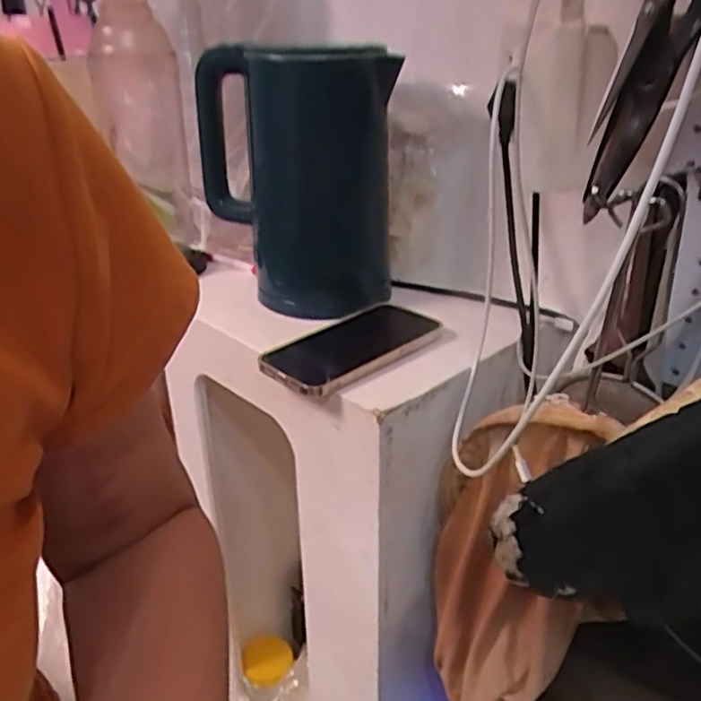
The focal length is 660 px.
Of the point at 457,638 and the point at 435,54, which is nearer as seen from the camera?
the point at 457,638

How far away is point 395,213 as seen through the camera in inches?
28.23

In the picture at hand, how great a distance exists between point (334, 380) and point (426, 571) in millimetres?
229

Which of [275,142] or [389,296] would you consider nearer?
[275,142]

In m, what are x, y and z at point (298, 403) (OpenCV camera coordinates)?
(-0.045, 0.046, 0.572)

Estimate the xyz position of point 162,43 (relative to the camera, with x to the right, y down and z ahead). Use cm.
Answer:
(-19.7, -32.2, 69.7)

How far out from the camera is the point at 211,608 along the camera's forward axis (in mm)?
301

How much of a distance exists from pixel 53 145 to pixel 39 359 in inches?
2.51

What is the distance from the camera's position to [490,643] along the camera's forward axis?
0.542 m

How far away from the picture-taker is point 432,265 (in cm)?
70.6

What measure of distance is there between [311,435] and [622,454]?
291 mm

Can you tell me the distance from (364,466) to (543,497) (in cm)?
20.8

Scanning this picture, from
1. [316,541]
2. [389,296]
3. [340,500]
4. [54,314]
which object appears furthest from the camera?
[389,296]

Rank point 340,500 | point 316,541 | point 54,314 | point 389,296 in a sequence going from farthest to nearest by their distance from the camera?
point 389,296, point 316,541, point 340,500, point 54,314

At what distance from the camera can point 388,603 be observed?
0.605 m

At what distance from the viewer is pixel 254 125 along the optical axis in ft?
2.112

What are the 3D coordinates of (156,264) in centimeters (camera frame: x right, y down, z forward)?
(-7.0, -3.1, 24.1)

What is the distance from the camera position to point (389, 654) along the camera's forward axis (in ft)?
2.066

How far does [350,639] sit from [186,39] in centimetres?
71.0

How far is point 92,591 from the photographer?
0.313 meters

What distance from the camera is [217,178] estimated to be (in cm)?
70.9

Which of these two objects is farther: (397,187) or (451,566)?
(397,187)

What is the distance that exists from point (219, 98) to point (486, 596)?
54.2 cm
